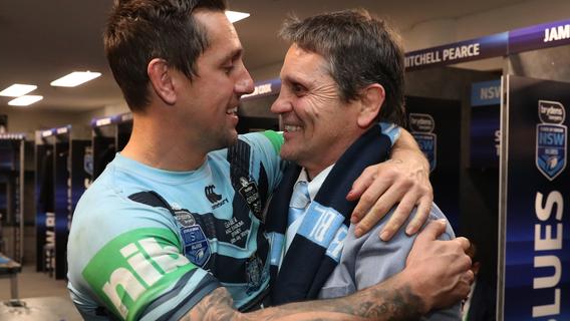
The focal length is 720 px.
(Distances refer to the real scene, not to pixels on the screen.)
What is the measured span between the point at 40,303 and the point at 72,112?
1206cm

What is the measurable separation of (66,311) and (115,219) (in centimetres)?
359

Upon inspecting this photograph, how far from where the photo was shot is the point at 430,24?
6604 millimetres

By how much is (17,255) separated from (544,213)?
36.0 ft

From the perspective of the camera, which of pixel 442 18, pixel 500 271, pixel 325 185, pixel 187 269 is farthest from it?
pixel 442 18

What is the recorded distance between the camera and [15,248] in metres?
12.4

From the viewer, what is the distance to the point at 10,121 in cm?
1563

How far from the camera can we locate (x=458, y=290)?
1.32 m

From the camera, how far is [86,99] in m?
13.6

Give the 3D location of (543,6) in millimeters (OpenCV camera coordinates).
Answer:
(2023, -1206, 5681)

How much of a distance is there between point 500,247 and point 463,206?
1.17 m

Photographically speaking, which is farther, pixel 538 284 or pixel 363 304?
pixel 538 284

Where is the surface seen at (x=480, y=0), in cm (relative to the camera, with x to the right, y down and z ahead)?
(158, -129, 585)

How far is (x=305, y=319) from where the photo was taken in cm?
115

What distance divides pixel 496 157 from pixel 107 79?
26.4 feet

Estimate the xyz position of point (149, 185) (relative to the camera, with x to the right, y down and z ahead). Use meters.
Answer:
(-0.26, 0.05, 1.39)

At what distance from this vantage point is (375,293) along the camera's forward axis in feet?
4.00

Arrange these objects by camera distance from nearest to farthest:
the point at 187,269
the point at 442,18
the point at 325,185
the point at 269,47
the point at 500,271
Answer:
the point at 187,269
the point at 325,185
the point at 500,271
the point at 442,18
the point at 269,47

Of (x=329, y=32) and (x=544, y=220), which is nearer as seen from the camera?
(x=329, y=32)

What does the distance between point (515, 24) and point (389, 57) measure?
4.75 metres

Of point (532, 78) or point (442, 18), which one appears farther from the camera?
point (442, 18)

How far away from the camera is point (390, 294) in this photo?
1.22 metres

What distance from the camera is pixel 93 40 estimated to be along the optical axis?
760 cm
